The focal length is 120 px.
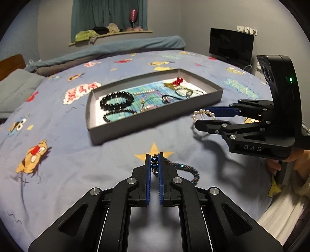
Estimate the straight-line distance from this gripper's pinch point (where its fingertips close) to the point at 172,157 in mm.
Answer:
41

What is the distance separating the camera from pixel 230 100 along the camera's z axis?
258mm

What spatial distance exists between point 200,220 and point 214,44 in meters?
1.976

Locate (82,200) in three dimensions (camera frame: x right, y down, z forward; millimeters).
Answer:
(-45, 45, 54)

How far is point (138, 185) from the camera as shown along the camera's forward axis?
0.078 metres

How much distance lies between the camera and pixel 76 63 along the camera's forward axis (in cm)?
80.9

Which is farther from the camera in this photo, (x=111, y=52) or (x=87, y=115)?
(x=111, y=52)

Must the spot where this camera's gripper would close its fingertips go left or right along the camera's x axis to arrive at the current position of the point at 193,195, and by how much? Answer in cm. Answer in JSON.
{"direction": "right", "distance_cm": 2.4}

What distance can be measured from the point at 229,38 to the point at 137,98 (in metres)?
1.677

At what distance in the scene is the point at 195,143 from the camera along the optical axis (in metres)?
0.175

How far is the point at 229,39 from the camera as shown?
1.014m

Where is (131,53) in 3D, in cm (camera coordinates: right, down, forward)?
(-23.8, -74.8, 100.9)

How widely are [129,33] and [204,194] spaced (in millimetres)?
2542

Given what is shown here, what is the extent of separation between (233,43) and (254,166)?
168.5cm

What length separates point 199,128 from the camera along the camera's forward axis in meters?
0.170

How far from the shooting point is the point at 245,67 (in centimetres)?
100.5

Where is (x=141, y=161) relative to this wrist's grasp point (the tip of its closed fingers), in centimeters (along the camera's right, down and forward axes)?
(-1.8, 1.1, 2.6)

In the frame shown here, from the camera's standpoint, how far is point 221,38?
111.3cm

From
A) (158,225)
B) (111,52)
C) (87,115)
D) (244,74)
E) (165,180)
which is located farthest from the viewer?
(111,52)

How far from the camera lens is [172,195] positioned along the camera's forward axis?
69mm

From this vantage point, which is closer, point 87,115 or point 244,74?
point 87,115

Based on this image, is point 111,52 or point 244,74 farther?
point 111,52

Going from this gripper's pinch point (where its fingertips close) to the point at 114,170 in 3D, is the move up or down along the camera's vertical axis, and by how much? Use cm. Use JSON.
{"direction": "down", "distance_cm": 2.1}

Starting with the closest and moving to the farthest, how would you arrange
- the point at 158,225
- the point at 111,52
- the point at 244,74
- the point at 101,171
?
the point at 158,225, the point at 101,171, the point at 244,74, the point at 111,52

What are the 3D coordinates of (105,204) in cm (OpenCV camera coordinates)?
(-3.4, 5.2, 6.4)

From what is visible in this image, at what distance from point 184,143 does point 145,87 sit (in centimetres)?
22.4

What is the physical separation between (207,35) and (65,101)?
7.122 ft
